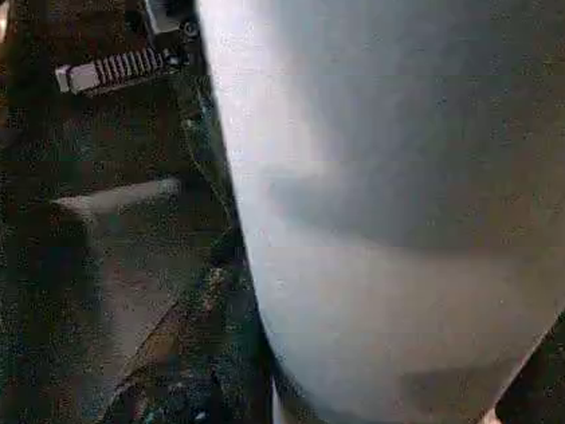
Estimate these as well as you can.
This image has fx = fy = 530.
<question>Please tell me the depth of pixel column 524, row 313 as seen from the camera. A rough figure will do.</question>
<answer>roughly 6 cm</answer>
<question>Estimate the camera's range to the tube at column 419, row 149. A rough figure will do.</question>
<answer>roughly 5 cm</answer>
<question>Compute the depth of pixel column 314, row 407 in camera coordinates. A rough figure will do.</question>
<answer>roughly 8 cm</answer>
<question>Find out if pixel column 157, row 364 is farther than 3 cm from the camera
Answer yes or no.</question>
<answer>yes</answer>
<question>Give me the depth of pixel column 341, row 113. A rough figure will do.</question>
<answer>roughly 5 cm</answer>
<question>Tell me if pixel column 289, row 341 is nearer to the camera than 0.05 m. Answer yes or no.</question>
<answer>no</answer>
